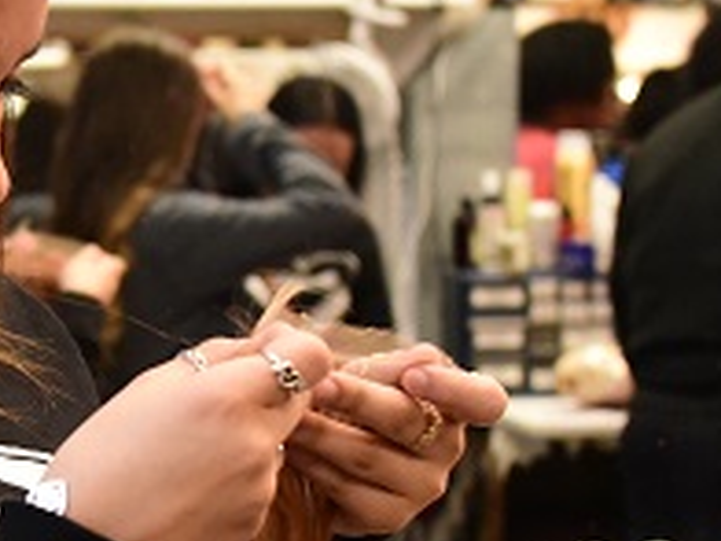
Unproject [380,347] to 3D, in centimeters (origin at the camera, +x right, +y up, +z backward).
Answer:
(1, -4, -124)

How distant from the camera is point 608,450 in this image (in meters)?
3.88

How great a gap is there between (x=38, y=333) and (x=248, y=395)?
0.41 m

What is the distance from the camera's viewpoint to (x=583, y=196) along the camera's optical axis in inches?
168

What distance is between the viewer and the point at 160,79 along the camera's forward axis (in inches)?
129

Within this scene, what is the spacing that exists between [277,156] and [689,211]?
0.64 meters

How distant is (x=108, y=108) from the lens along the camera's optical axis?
3227 mm

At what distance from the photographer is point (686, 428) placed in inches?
127

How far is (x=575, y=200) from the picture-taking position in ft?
14.0

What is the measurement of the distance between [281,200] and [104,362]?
0.64 metres

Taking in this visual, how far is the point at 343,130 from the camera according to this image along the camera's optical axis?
4.03m

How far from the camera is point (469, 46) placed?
434cm

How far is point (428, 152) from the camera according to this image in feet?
13.9

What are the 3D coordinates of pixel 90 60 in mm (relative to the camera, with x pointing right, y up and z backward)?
(-429, 335, -3333)

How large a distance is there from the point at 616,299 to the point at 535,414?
61 cm

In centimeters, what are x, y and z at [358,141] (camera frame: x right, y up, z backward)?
(-1, 25, -408)

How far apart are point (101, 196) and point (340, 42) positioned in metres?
1.22
